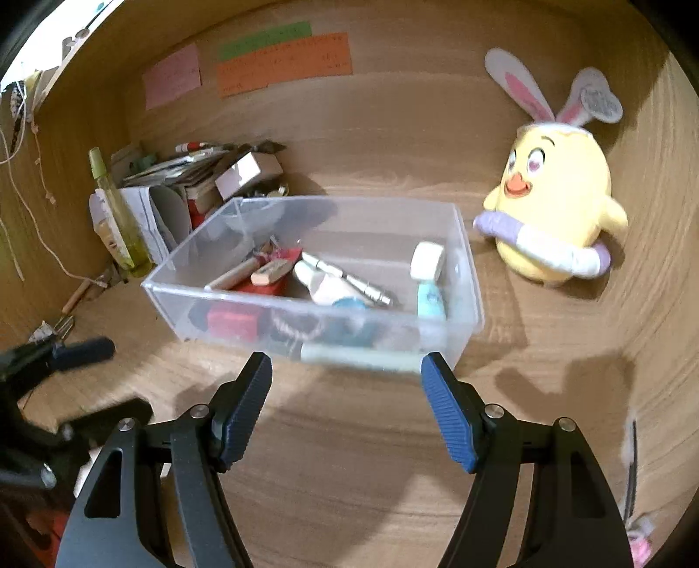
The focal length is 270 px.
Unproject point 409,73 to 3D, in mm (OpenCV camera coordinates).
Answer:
(80, -269, 247)

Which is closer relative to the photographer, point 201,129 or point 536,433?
point 536,433

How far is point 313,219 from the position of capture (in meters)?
0.29

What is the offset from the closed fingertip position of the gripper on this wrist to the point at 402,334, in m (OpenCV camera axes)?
(0.033, -0.011, 0.025)

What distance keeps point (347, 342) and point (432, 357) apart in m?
0.08

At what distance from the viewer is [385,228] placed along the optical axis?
28.0cm

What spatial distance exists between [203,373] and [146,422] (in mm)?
118

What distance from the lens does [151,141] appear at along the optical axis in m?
0.36

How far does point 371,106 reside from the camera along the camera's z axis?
28.9 cm

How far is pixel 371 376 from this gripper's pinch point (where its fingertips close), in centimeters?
7.7

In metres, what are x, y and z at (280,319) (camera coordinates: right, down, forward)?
(-0.042, 0.019, 0.172)

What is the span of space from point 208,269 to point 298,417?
7.12 inches

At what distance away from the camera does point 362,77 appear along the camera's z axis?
263mm

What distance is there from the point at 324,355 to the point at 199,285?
0.508ft

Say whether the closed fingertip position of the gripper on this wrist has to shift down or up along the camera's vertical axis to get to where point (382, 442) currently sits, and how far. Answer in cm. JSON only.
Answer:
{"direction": "down", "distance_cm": 6.4}

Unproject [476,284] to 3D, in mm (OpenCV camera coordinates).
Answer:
(83, -4, 156)

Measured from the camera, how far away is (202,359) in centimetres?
22.1

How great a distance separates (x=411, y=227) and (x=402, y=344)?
0.15 m

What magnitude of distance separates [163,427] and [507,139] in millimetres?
417

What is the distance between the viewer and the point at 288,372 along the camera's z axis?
207 mm

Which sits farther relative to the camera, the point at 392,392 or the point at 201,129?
the point at 201,129

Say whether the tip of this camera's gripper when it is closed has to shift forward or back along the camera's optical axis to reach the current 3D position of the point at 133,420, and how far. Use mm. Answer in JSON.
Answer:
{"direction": "back", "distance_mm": 67}

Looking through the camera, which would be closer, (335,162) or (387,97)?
(387,97)

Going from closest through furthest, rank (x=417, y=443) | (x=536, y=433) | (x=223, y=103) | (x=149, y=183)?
(x=536, y=433) → (x=417, y=443) → (x=149, y=183) → (x=223, y=103)

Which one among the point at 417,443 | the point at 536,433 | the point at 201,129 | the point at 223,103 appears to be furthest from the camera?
the point at 201,129

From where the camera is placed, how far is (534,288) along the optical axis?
0.25m

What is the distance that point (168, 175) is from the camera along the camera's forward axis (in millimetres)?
265
